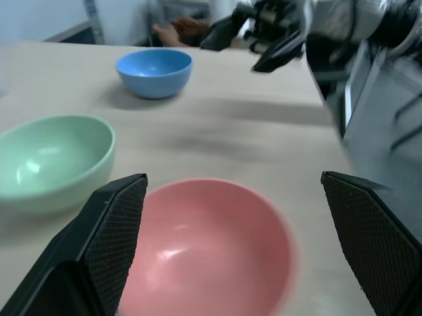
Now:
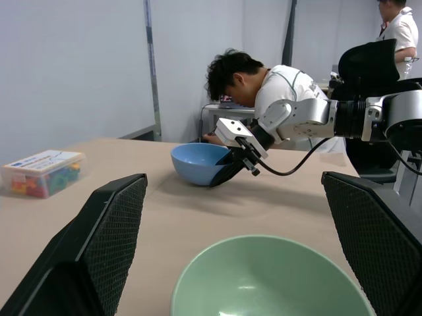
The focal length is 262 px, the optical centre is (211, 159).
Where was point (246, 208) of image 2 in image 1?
[203, 121]
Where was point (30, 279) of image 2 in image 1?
on the gripper
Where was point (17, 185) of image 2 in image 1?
out of view
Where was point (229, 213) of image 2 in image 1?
[184, 128]
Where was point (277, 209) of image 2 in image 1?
[234, 120]
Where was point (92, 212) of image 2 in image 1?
on the gripper
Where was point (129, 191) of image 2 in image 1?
on the gripper
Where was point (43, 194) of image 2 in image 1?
out of view
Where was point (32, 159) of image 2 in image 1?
out of view
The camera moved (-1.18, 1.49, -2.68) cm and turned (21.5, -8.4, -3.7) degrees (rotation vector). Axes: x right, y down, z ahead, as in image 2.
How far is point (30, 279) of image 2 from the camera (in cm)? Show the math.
Match in image 1: it moves with the camera, so can't triangulate
Depth ≈ 5.3 cm
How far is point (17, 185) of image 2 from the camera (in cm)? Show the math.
Match in image 1: out of view, so can't triangulate
Depth ≈ 51.5 cm
